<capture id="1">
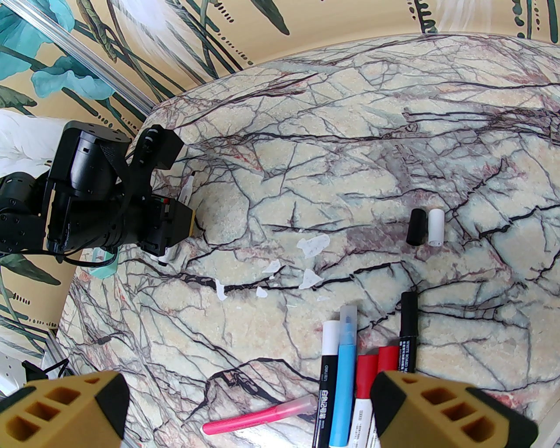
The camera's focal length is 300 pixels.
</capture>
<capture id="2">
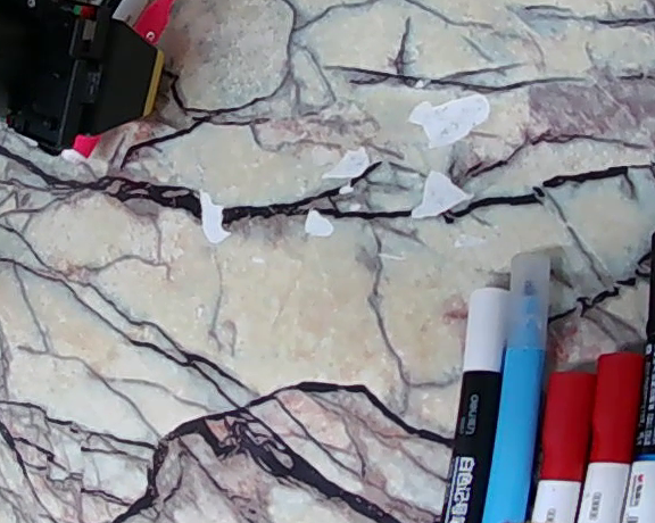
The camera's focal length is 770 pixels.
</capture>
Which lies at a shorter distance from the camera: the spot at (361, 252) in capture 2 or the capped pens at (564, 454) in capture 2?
The capped pens at (564, 454) in capture 2.
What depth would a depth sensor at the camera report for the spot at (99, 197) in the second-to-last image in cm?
24.2 cm.
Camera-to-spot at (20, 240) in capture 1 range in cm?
19.6 cm.
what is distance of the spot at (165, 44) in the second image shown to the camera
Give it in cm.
42.2 cm.
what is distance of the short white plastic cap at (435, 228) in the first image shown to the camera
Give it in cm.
21.7 cm.
